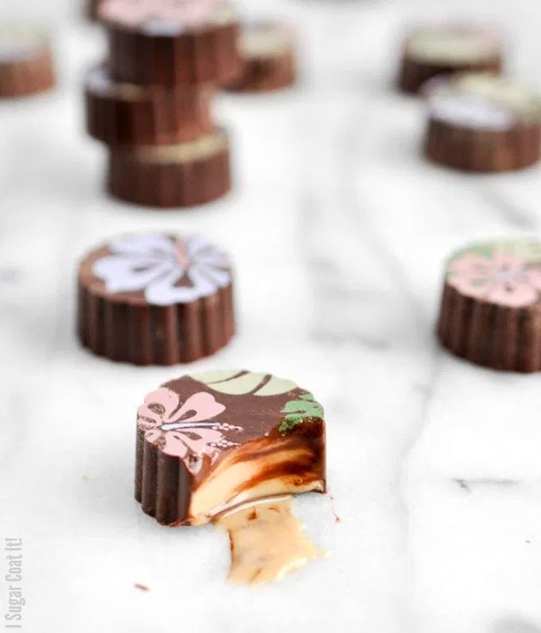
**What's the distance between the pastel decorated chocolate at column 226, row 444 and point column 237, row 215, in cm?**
11.7

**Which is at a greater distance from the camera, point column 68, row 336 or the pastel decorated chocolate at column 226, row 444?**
point column 68, row 336

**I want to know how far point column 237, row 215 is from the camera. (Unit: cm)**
35.2

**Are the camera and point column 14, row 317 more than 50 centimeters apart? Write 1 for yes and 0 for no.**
0

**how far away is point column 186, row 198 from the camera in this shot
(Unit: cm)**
35.2

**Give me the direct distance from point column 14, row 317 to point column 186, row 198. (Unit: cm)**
6.2

